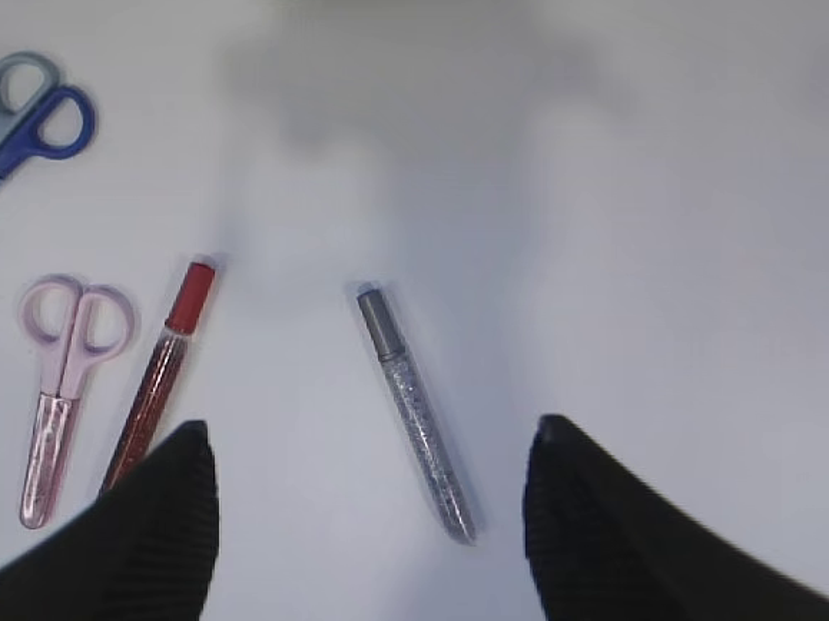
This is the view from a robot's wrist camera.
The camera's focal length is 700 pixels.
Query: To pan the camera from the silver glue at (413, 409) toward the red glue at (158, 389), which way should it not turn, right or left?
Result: Right.
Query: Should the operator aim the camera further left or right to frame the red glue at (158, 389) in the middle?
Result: Left.
